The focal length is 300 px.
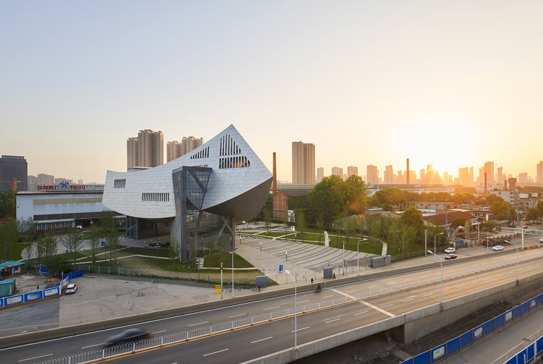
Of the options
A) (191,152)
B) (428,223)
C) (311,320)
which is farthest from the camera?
(428,223)

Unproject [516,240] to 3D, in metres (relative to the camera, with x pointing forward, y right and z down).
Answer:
(72.94, 59.49, 14.20)

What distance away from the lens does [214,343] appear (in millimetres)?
22625

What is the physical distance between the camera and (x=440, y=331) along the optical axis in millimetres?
29906

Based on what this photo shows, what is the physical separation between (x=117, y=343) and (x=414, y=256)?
49.7 meters

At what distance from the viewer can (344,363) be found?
24422 millimetres

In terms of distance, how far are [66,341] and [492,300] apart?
143 feet

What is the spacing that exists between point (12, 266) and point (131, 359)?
3633 cm

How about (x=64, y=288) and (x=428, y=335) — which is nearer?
(x=428, y=335)

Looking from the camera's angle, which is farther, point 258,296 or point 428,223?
point 428,223

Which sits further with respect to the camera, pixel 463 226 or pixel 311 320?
pixel 463 226

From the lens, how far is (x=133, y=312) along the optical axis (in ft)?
94.9

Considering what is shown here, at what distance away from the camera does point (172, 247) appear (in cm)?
5006

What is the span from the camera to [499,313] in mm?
34344

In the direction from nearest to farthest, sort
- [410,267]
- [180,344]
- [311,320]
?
1. [180,344]
2. [311,320]
3. [410,267]

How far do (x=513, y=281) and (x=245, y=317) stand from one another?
1329 inches

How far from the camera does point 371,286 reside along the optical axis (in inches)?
1455

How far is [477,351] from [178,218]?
43.3 m

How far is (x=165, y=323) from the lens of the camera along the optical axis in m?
26.6

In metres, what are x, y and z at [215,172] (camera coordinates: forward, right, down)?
(53.47, -9.92, -1.72)

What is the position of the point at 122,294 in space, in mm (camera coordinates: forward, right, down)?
(34625, -17195, 12992)

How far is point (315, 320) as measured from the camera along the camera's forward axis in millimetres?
26578

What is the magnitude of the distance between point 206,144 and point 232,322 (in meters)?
37.2
